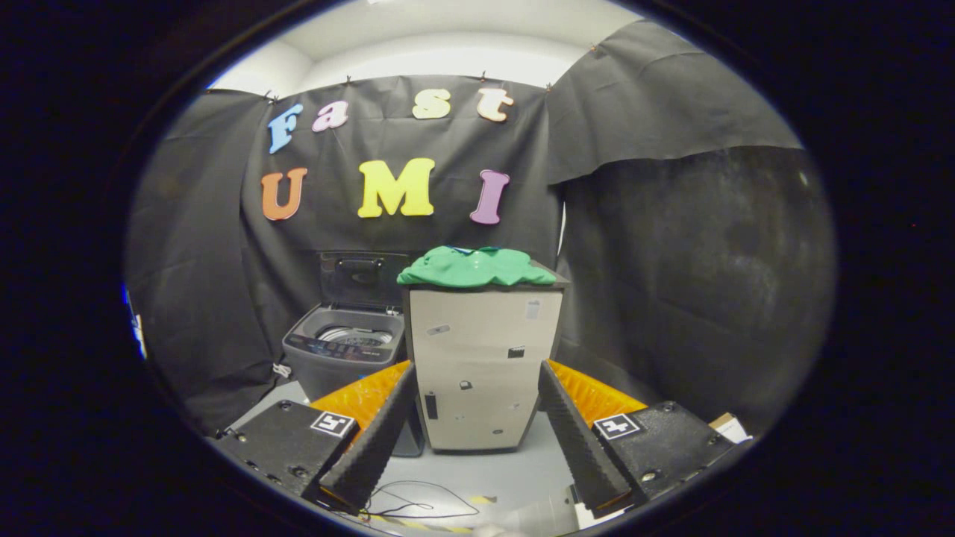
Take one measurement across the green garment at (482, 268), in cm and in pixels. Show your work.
Physical size ≈ 34.3 cm
Edges: (409, 266), (549, 270)
Size in the image = √((549 - 409)² + (270 - 266)²) = 140 px
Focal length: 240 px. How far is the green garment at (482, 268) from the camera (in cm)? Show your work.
Depth = focal length · physical size / size in the image = 240 · 34.3 / 140 = 58.8 cm
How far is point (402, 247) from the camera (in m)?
1.104
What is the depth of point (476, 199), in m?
1.106
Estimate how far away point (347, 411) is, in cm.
8.4
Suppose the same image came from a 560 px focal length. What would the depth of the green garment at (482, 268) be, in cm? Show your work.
Depth = focal length · physical size / size in the image = 560 · 34.3 / 140 = 137.2 cm
